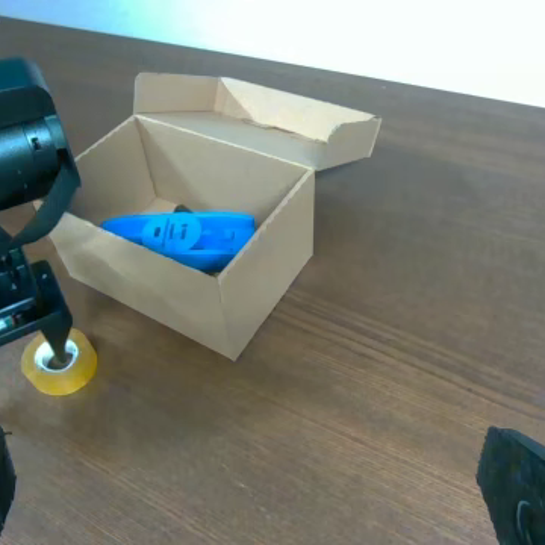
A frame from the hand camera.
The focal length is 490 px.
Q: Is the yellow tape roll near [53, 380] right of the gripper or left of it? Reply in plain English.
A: The side of the gripper that the yellow tape roll near [53, 380] is on is the left.
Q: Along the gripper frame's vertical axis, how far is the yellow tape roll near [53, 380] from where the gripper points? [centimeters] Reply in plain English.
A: The up/down offset of the yellow tape roll near [53, 380] from the tool axis, in the end effector's frame, is 16.5 centimeters down.
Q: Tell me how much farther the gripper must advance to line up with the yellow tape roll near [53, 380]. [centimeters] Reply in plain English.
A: The fingertips would come level with the yellow tape roll near [53, 380] after a forward move of 23.8 centimeters.
